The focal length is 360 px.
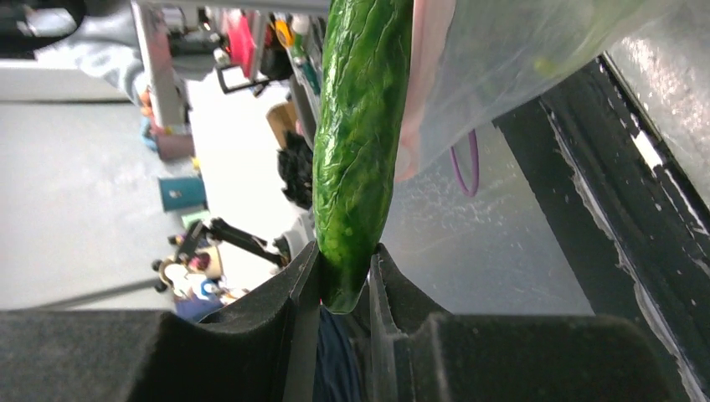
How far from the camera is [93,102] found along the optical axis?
104.37 inches

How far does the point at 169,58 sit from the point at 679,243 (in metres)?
0.962

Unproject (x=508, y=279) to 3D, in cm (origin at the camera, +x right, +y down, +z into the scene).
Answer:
(18.0, 9.8, 44.2)

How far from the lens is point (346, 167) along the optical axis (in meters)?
0.120

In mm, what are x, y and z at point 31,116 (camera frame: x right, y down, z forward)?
(-2280, -570, 2481)

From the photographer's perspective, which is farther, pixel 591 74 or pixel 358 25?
pixel 591 74

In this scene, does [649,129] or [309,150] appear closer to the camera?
[649,129]

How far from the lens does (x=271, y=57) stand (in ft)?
4.788

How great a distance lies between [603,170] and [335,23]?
31.2 centimetres

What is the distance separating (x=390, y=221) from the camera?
0.665 meters

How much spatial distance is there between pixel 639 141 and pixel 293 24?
0.793m

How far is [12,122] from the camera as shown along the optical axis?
2433mm

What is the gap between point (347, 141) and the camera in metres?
0.118

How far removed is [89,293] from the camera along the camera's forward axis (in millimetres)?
2315

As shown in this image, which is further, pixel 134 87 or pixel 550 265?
pixel 134 87

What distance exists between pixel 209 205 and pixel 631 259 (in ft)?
8.371

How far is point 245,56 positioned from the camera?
1.268 metres

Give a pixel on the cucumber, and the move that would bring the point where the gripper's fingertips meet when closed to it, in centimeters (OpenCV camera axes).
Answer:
(360,151), offset (0.5, -3.4, -3.1)
